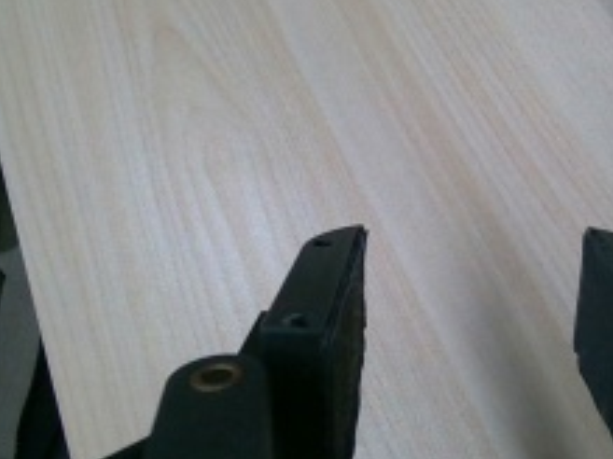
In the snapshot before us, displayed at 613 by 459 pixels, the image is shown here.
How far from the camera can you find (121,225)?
200 millimetres

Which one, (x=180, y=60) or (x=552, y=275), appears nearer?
(x=552, y=275)

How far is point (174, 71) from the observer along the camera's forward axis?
0.692 feet

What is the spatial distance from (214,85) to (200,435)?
0.156m

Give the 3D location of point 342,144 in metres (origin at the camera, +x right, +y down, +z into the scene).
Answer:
(0.011, -0.025, 0.179)

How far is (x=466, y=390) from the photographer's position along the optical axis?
0.477ft

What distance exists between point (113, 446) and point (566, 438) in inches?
4.78

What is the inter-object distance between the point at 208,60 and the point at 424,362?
0.398ft

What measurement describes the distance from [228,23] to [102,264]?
8.7cm

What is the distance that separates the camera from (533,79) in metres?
0.162

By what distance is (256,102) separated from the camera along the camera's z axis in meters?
0.195

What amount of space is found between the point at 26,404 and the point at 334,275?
8.93 inches

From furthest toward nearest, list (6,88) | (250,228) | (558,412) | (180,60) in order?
(6,88)
(180,60)
(250,228)
(558,412)

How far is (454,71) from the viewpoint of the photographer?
0.563 ft

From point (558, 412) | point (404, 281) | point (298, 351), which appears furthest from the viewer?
point (404, 281)

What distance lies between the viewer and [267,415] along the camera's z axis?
0.214ft

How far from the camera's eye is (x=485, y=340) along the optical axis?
147mm

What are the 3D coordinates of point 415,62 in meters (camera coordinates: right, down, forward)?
(0.032, -0.049, 0.177)

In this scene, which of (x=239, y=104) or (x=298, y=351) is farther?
(x=239, y=104)

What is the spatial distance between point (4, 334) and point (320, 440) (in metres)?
0.248

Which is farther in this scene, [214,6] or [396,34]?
[214,6]

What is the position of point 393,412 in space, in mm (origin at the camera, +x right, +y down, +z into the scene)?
(22, 46, 151)

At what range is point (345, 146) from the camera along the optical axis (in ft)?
0.585
